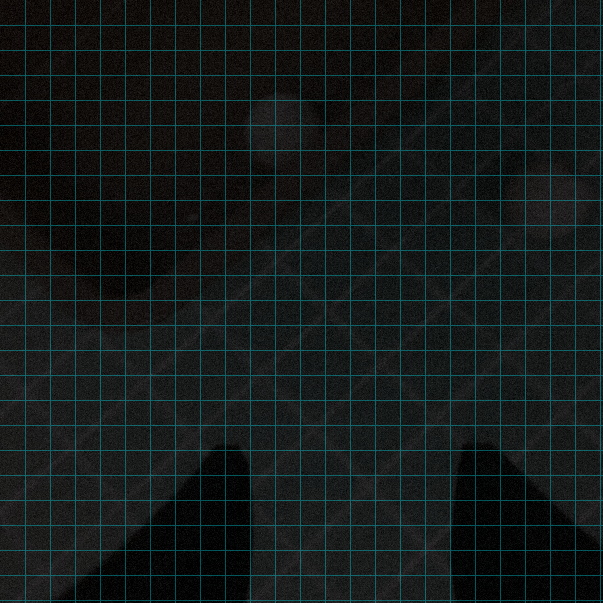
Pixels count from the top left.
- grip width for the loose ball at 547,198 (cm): 3.9
